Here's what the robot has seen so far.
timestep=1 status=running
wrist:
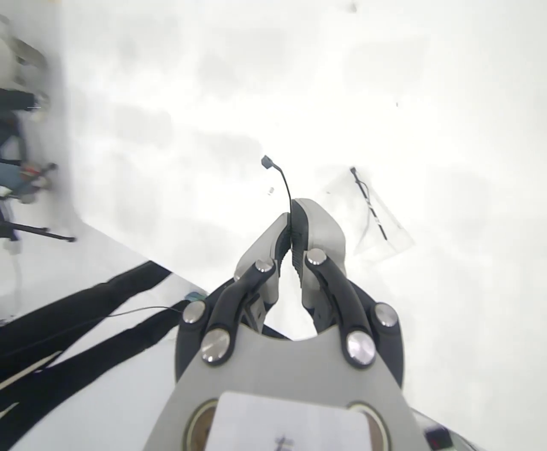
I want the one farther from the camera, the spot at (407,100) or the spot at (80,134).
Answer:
The spot at (80,134)
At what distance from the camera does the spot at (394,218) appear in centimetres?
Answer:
~20.6cm
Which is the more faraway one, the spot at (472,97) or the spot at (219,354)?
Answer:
The spot at (472,97)
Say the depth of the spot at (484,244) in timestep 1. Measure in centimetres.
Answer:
~18.2cm
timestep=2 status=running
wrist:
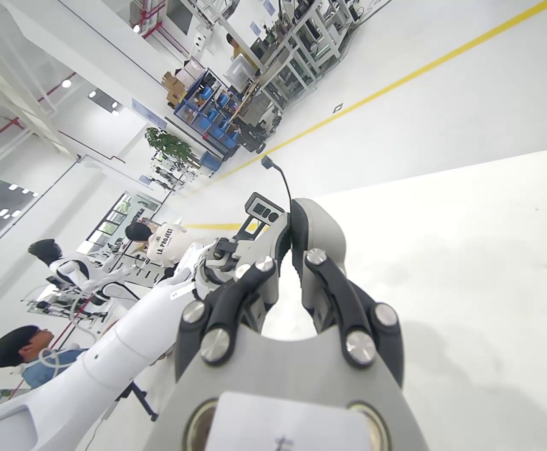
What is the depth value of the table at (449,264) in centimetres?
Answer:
~30.0cm
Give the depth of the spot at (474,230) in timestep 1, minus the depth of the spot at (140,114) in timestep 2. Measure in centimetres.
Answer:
-422.6cm
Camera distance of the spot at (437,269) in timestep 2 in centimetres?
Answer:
~30.7cm
